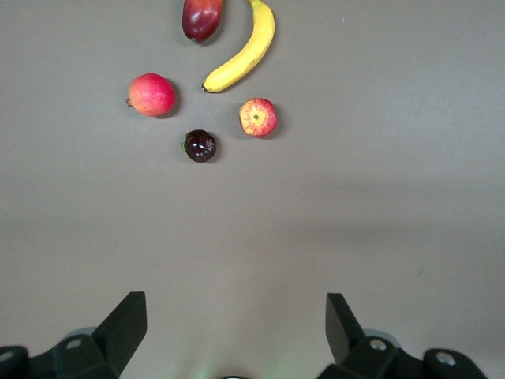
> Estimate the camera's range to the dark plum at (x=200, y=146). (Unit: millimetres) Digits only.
556
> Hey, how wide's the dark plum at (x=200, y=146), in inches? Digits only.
2.4
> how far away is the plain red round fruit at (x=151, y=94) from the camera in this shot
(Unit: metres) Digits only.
0.531
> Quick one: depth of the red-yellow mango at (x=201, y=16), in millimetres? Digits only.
519
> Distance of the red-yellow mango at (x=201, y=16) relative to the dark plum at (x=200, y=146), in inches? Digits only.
8.7
